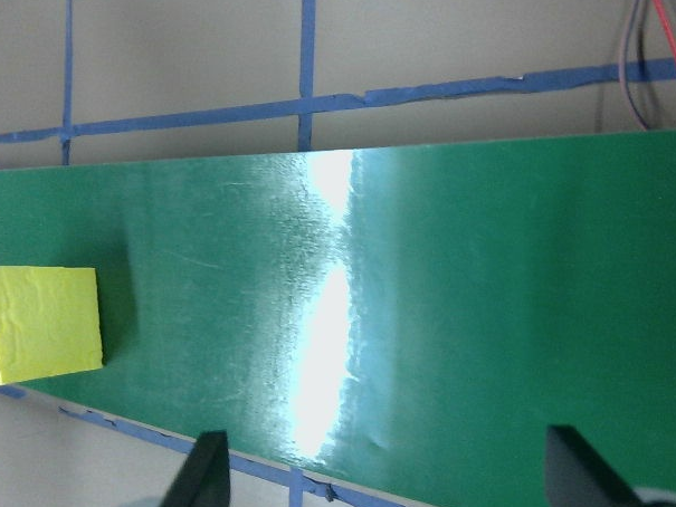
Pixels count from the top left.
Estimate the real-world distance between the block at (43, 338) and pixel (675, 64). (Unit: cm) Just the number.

35.3

